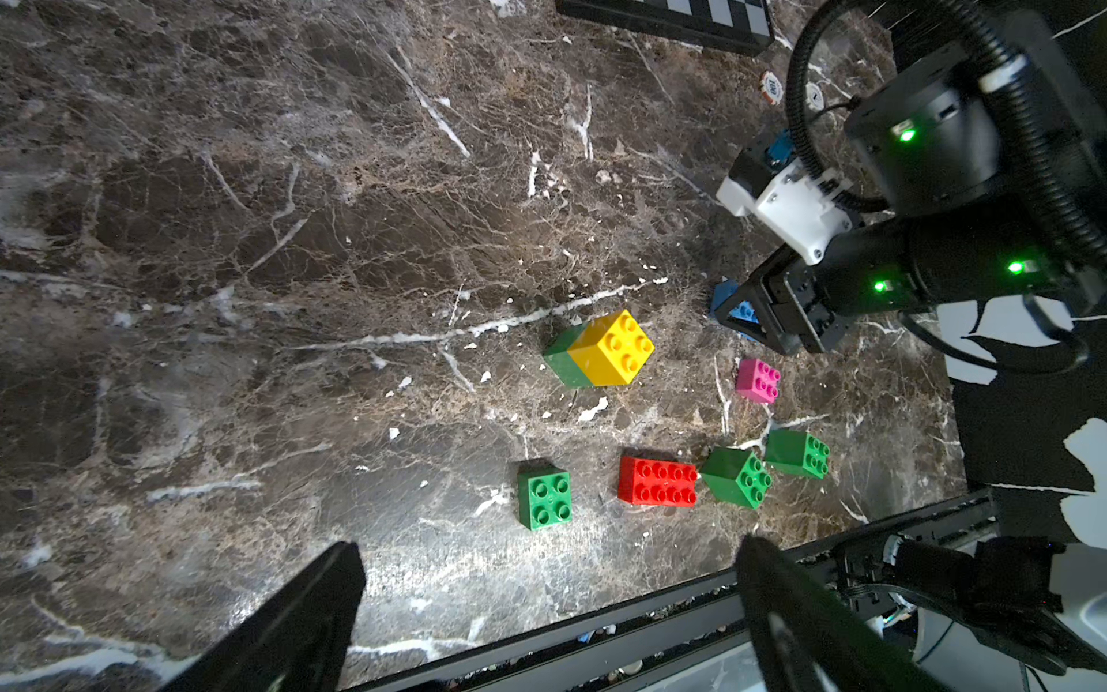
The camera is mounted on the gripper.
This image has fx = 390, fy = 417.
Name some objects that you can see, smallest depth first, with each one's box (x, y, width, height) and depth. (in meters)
yellow toy block: [567, 310, 87, 76]; 0.228 m
green toy block: [518, 466, 54, 65]; 0.262 m
green toy block: [543, 323, 50, 66]; 0.281 m
red toy block: [618, 456, 80, 51]; 0.299 m
green toy block: [699, 447, 73, 63]; 0.318 m
pink toy block: [736, 359, 45, 45]; 0.370 m
green toy block: [765, 429, 65, 51]; 0.370 m

